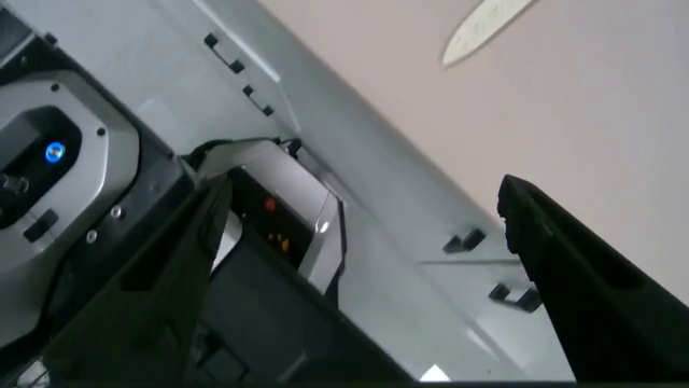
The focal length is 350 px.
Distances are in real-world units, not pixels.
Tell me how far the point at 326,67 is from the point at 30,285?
0.974ft

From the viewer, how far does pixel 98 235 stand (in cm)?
29.6

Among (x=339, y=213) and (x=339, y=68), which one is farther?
(x=339, y=213)

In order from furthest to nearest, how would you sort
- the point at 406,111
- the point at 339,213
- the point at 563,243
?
the point at 339,213 > the point at 406,111 > the point at 563,243

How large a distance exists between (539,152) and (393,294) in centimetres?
89.1

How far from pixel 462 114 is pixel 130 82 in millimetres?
1238

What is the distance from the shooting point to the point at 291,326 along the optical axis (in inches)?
10.16

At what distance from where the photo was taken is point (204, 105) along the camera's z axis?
3.600ft

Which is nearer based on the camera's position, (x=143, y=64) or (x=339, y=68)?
(x=339, y=68)

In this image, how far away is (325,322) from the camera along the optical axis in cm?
25.2

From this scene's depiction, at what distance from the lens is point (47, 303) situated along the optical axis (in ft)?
0.991

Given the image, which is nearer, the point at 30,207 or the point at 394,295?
the point at 30,207

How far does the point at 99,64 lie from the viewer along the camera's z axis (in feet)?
3.883

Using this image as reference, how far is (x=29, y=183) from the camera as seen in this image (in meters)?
0.290

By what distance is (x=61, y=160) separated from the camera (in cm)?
29.3

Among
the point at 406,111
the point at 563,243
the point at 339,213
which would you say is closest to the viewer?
the point at 563,243

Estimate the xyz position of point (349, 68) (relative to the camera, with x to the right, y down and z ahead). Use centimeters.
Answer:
(0.5, -9.8, 27.2)

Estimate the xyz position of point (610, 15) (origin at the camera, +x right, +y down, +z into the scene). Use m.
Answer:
(0.195, -0.130, 0.252)

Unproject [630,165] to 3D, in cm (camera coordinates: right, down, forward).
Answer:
(20.2, -2.0, 24.3)

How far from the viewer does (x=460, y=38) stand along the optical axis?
10.24 inches

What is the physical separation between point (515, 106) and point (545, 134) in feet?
0.096

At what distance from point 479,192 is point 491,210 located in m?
0.019

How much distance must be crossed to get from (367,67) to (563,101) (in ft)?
0.476
